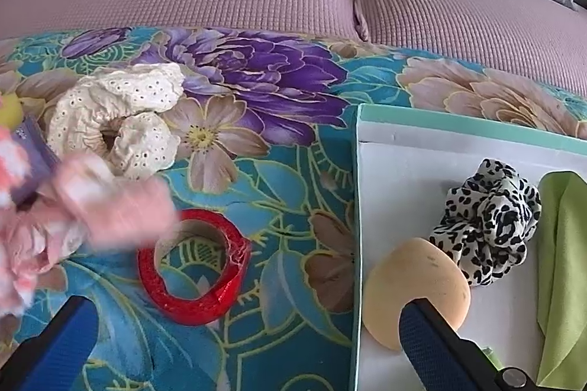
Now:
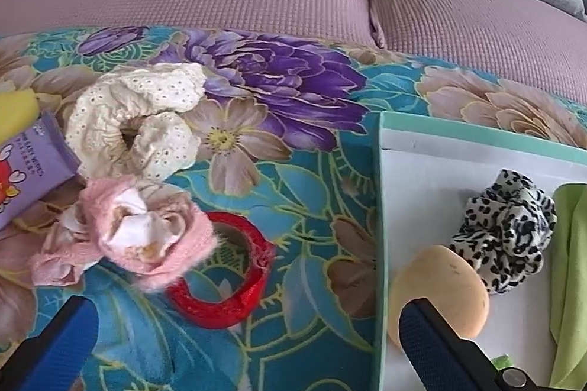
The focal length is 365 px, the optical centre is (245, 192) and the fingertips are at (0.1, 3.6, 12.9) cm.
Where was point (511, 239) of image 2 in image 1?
[492, 230]
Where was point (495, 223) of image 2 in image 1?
[476, 214]
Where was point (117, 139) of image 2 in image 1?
[98, 141]
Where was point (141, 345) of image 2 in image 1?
[122, 343]
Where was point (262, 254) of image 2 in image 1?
[238, 250]
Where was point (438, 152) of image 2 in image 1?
[419, 143]
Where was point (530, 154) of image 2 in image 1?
[514, 143]
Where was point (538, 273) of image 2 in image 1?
[523, 264]
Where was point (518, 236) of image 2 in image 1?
[499, 226]
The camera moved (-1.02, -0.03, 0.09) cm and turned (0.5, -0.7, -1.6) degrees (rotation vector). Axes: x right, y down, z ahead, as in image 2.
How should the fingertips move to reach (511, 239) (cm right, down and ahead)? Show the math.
Match in image 1: (492, 230)
Lens distortion: too large to triangulate
Depth by eye ≈ 13.6 cm
Right of the camera ≈ 12.4 cm
Down from the camera ≈ 2.2 cm
From the fingertips = (right, down, depth) - fingertips = (12.4, 2.2, 13.6) - (0.1, 3.6, 12.9) = (12.3, -1.4, 0.7) cm
If I closed now, would that point be between the fingertips? no
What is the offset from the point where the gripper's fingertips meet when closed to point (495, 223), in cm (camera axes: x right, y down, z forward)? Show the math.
Match in image 1: (476, 214)
Lens distortion: too large to triangulate
Depth by eye ≈ 14.9 cm
Right of the camera ≈ 12.4 cm
Down from the camera ≈ 1.5 cm
From the fingertips = (right, down, depth) - fingertips = (12.4, 1.5, 14.9) - (0.1, 3.6, 12.9) = (12.3, -2.1, 2.0) cm
If I closed now, would that point be between the fingertips? no
